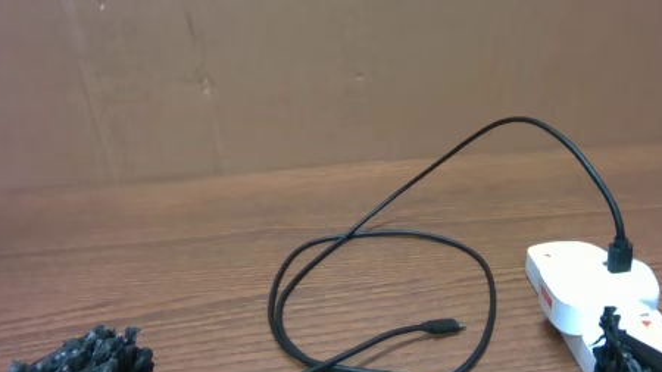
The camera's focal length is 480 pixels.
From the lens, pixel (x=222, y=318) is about 15.4 inches away.
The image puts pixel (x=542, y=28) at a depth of 21.9 inches.
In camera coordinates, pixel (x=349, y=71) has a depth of 23.3 inches.
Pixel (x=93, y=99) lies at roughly 24.5 inches from the camera.
